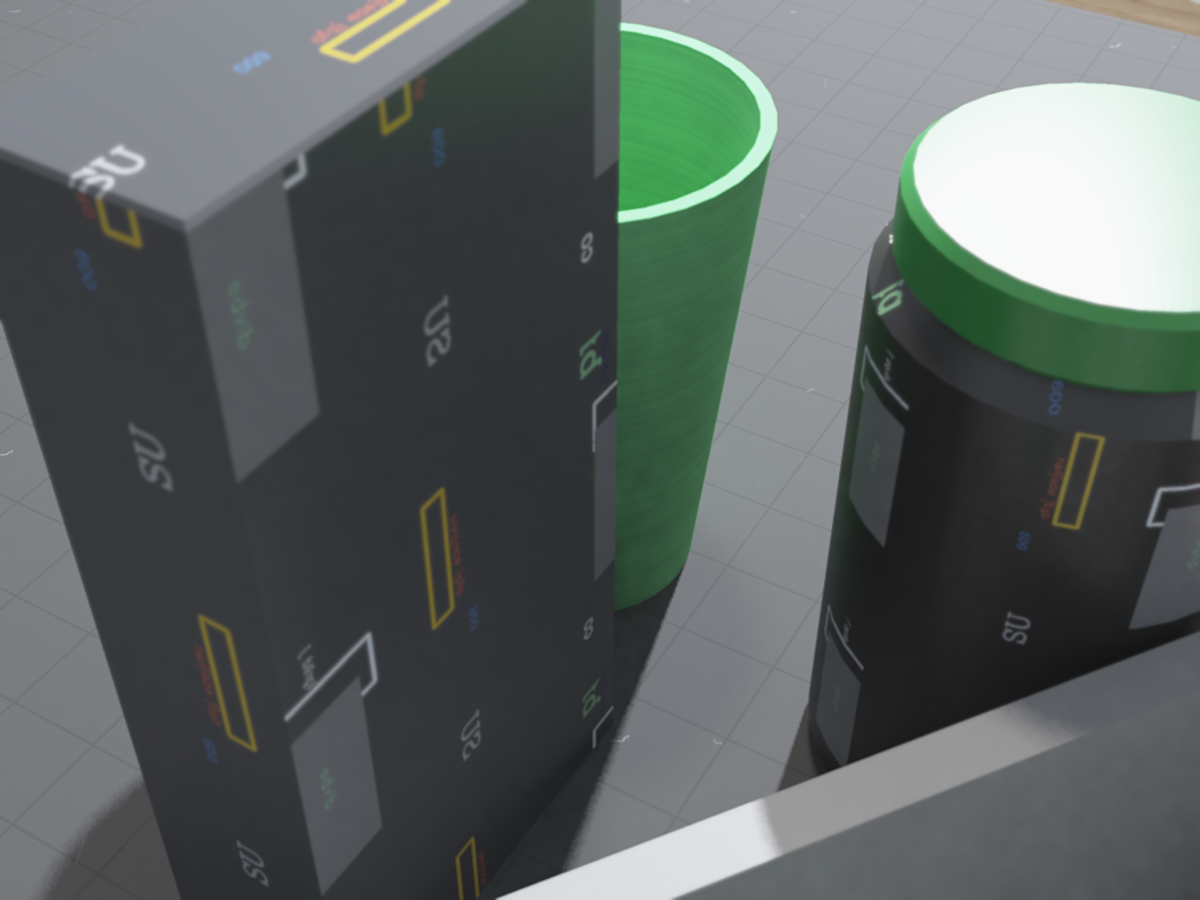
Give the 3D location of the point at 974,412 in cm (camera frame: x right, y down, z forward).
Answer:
(5.7, -0.6, 24.1)

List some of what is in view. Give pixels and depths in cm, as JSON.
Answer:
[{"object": "jar", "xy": [1018, 417], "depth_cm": 23.6}]

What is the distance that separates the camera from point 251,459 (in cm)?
19.2

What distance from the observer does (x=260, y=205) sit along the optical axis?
0.176 m

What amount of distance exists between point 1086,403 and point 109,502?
0.460ft

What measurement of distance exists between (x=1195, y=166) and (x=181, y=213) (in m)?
0.163

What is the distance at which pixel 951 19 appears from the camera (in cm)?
58.8

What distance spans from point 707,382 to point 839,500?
4.8cm

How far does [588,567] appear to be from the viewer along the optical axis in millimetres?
296

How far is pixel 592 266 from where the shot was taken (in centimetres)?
25.3

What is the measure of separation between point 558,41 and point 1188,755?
0.516ft

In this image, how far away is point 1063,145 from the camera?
0.840 ft

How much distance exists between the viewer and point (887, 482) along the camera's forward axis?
0.266 meters

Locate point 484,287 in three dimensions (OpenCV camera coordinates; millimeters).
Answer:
(-16, -23, 225)

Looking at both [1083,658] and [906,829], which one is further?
[1083,658]

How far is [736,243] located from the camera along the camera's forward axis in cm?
30.4

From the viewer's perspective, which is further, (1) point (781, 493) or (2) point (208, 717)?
(1) point (781, 493)

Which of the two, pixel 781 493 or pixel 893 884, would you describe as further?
pixel 781 493
